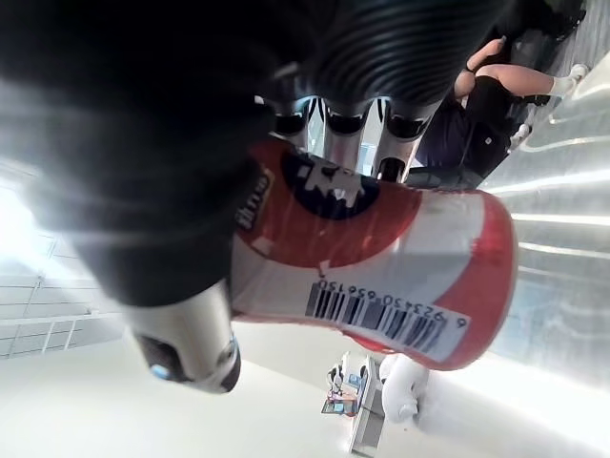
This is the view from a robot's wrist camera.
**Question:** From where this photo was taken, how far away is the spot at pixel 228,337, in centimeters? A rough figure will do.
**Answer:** 8 cm

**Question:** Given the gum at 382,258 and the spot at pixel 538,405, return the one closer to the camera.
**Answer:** the gum at 382,258

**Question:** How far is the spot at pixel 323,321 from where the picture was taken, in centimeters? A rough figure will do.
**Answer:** 9 cm

